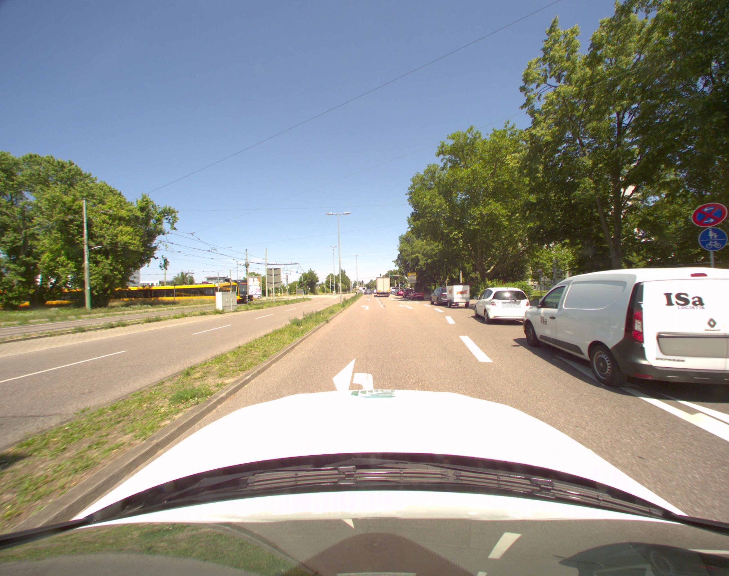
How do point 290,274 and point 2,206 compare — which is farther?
point 290,274

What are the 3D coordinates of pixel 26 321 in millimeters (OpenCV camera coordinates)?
(-20540, 2098, 16306)

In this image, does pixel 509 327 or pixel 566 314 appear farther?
pixel 509 327

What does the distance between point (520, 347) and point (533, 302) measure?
1.20 m

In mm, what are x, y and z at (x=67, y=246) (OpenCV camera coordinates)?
(-29574, -3885, 26693)

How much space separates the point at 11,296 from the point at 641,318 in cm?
4698

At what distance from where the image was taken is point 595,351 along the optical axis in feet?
14.4

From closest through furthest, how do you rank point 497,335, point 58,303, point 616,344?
point 616,344 < point 497,335 < point 58,303

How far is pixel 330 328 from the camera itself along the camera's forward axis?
1070 centimetres

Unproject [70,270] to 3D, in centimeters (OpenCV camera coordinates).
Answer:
(-2911, -152, 2654)

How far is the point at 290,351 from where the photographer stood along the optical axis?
683cm

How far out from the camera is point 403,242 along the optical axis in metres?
68.2

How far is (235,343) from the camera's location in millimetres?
8325

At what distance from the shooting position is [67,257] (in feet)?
87.8

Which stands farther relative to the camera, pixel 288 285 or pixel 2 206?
pixel 288 285

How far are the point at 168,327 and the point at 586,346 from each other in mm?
17036

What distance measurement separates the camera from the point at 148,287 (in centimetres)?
5124

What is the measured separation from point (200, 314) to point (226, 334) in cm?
1188

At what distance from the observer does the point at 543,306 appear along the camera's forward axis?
21.3 feet

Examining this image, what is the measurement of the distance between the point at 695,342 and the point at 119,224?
41.0 m

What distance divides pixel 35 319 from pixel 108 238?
10481 mm

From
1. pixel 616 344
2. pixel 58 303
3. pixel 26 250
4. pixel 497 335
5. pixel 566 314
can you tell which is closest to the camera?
pixel 616 344

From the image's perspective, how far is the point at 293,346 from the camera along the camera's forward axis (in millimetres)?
7221
